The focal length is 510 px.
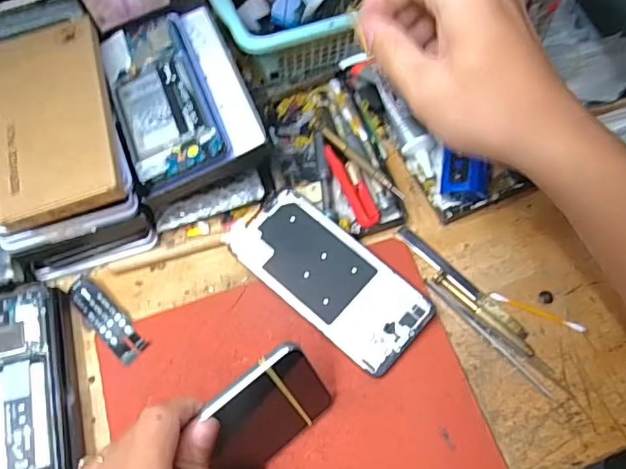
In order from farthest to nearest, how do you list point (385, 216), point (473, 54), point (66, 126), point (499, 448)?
point (385, 216) → point (66, 126) → point (499, 448) → point (473, 54)

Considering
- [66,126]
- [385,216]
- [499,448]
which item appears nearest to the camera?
[499,448]

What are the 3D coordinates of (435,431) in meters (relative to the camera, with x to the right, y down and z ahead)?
(0.086, 0.138, 0.341)

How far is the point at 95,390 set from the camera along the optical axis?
38.1 centimetres

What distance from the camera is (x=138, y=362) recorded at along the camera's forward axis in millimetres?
383

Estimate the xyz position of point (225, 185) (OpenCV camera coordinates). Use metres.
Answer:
(-0.071, -0.039, 0.427)

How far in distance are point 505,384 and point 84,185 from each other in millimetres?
326

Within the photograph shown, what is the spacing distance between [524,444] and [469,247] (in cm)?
15.6

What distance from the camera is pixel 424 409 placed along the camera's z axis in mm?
348

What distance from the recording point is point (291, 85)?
1.564 feet

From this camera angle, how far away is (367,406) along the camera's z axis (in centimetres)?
35.2

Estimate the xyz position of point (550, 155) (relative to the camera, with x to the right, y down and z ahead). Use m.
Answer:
(0.116, -0.038, 0.249)

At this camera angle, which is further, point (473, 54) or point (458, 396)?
point (458, 396)

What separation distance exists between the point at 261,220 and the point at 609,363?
0.285 meters

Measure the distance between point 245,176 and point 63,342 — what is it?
19.1cm

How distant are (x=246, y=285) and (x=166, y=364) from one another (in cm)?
8.5

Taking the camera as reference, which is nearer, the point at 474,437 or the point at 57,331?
the point at 474,437

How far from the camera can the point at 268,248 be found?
0.404m

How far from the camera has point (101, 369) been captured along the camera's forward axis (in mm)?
386

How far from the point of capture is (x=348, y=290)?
0.385 metres

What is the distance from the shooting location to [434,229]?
425 mm

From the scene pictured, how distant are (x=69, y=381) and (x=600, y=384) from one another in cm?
38.9

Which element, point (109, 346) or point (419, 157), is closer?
point (109, 346)
